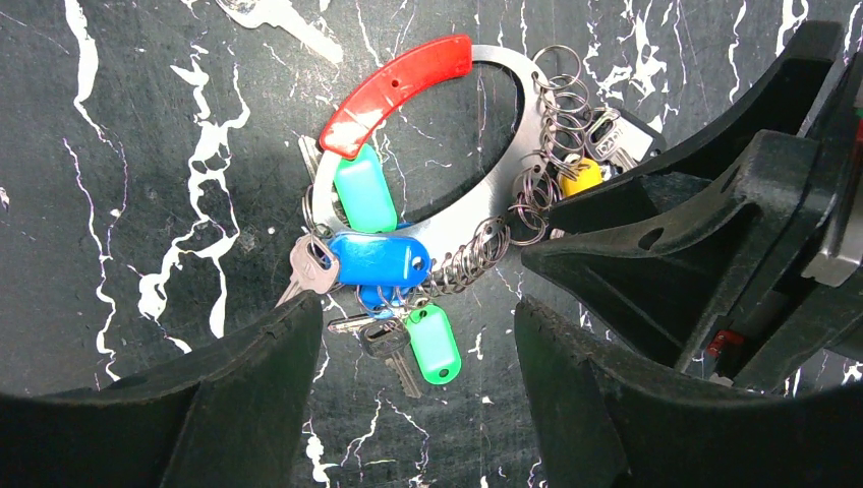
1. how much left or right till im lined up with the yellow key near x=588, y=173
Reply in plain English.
Maybe 3.5 inches right.
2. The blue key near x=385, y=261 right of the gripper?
No
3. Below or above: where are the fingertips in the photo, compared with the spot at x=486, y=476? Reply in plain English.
The fingertips appear above the spot at x=486, y=476 in the photo.
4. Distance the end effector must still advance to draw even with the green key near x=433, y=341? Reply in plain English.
1.1 inches in the pointing direction.
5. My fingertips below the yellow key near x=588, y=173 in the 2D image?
Yes.
